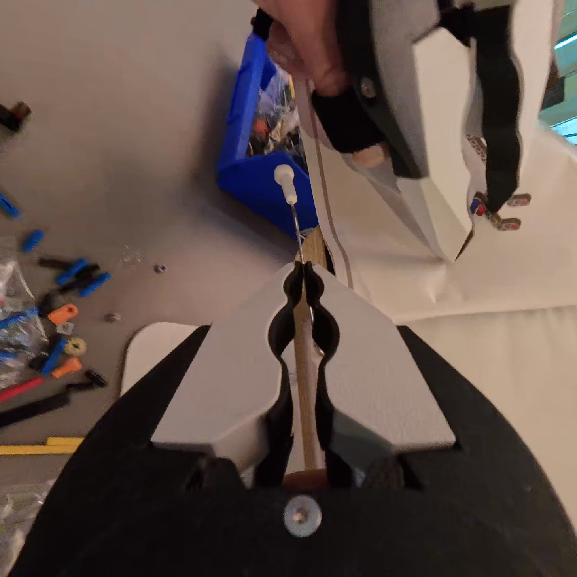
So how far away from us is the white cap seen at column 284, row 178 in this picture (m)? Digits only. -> 0.180
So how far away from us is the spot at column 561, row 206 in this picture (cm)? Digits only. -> 17.2
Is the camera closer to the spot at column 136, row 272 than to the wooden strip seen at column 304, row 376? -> nope
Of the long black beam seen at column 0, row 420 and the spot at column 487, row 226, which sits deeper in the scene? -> long black beam seen at column 0, row 420
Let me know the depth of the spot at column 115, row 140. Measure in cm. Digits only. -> 27.9
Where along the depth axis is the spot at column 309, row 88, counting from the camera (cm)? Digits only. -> 15.1
